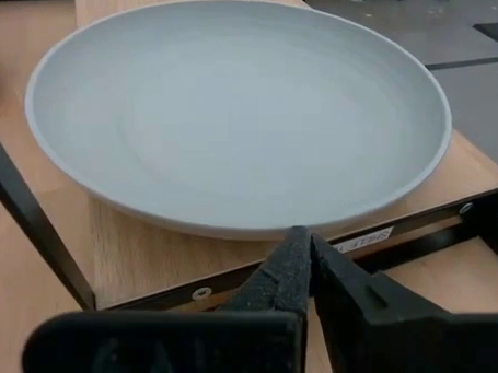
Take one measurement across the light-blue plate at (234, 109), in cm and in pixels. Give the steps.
Actual span ≈ 17.6 cm
Edges: (29, 125), (449, 108)
Apparent span = √((449 − 29)² + (125 − 108)²) = 420 px
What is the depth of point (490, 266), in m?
0.19
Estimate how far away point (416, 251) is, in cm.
19.2
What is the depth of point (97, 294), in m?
0.11
